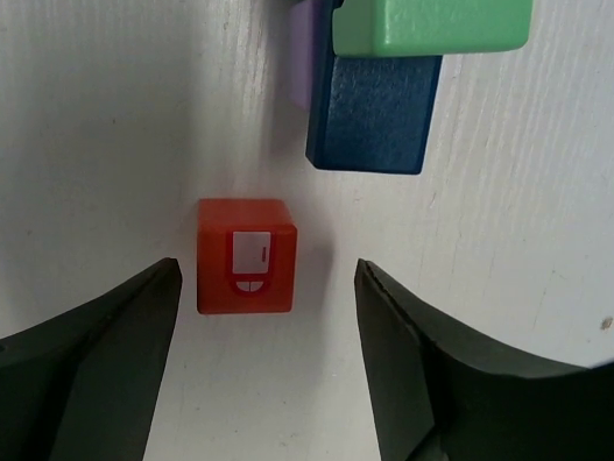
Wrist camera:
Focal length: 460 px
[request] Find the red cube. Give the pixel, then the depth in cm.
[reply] (246,256), 13.6 cm
